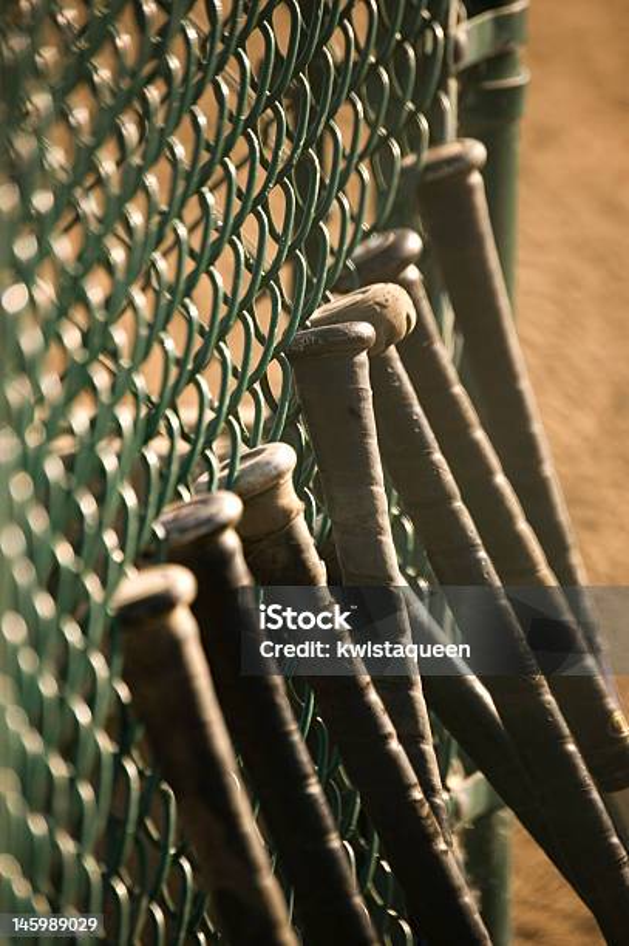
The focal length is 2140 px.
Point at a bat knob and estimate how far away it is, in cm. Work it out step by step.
Pixel: (373, 313)
Edge pixels: (317, 309), (414, 316)
Size in pixels = √((414 - 317)² + (316 - 309)²) = 97 px
Actual size ≈ 5.0 cm
Depth = focal length × actual size / size in pixels = 2140 × 5.0 / 97 = 110.3 cm
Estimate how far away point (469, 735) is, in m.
1.178
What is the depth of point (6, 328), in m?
0.944
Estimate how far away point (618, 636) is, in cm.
129.0
